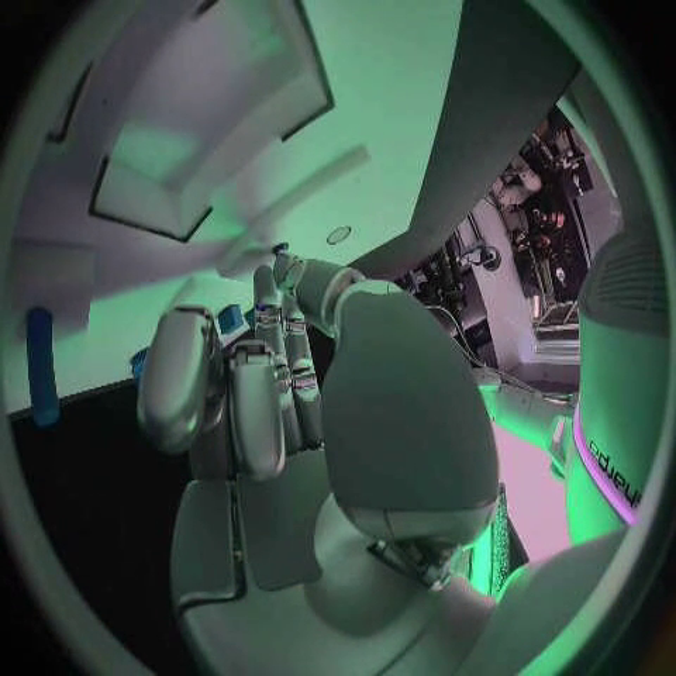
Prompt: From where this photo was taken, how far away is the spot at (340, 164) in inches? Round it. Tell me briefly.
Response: I'd estimate 3in.

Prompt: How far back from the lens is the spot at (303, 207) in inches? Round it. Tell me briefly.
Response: Roughly 4in.

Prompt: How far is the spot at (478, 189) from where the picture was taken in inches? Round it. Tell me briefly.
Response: 7in.

